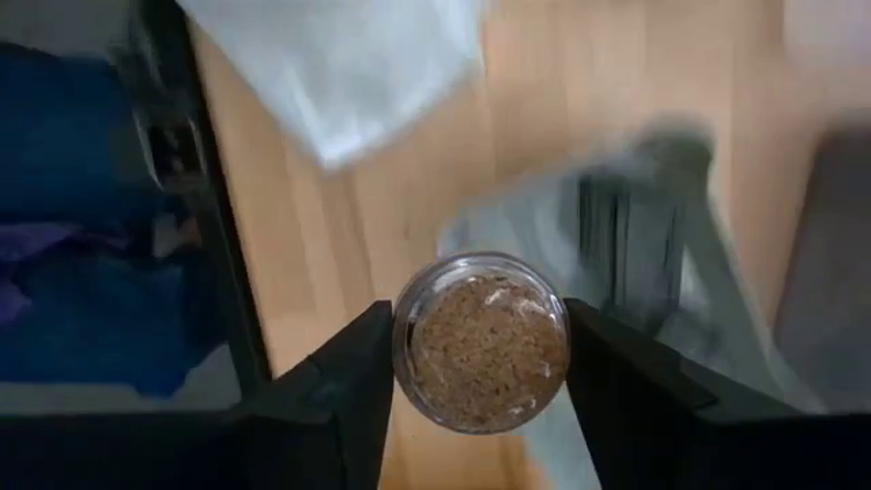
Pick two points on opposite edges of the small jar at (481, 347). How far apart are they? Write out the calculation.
Real span: about 3.6 cm
Opposite edges: (481, 252), (481, 433)
Span in pixels = 433 - 252 = 181 px
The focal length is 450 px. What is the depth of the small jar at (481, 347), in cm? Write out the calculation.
Depth = focal length * real span / span in pixels = 450 * 3.6 / 181 = 9.0 cm
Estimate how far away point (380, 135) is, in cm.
27.3
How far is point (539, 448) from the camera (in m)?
0.25
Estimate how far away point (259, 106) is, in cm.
30.0
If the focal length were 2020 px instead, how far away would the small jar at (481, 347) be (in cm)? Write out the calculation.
Depth = focal length * real span / span in pixels = 2020 * 3.6 / 181 = 40.2 cm
